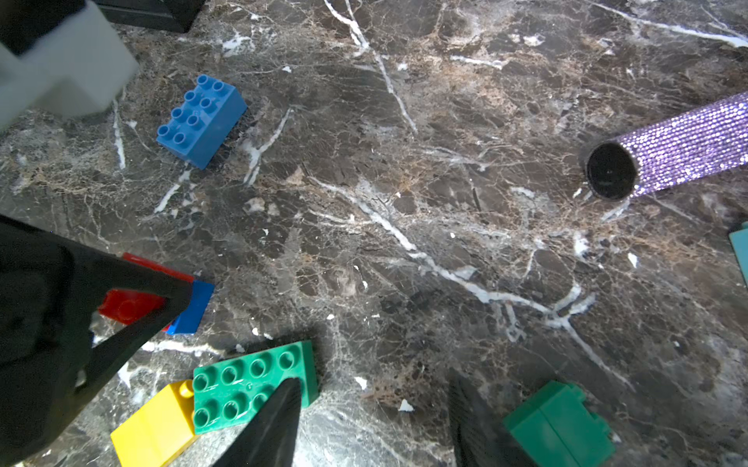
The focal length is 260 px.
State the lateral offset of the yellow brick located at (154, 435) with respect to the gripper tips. left by 12.3 centimeters
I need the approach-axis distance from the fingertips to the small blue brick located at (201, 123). 14.8 centimeters
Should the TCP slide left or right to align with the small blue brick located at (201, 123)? left
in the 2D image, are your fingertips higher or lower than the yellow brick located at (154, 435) higher
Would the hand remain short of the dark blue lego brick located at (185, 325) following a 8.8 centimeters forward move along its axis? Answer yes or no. no
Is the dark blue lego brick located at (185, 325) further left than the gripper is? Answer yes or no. yes
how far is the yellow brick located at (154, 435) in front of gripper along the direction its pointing 2.3 centimeters
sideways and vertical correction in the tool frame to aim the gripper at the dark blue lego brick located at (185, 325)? left by 11.9 centimeters, down by 3.3 centimeters
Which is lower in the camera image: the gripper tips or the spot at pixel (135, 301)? the gripper tips
